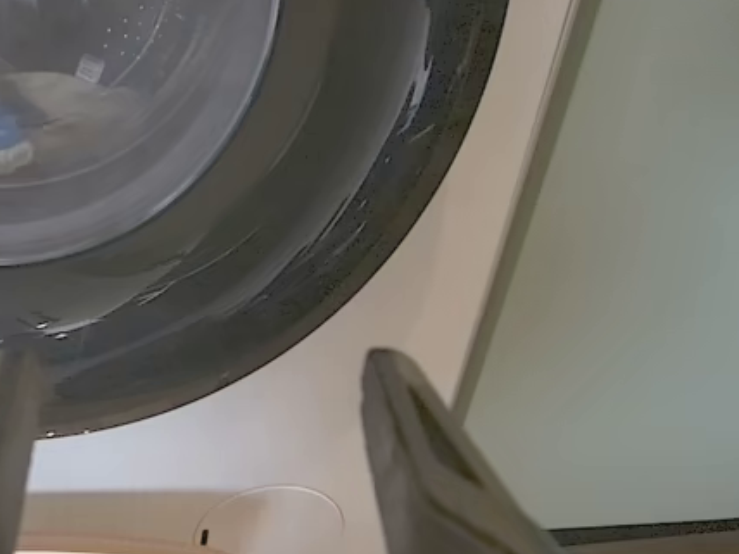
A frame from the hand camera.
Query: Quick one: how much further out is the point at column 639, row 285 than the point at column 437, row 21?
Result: 178 mm
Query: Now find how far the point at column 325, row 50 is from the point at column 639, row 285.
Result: 270 mm
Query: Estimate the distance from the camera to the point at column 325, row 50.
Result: 390 mm
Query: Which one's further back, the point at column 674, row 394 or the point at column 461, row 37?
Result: the point at column 674, row 394
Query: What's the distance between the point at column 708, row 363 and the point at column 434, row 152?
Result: 304 mm
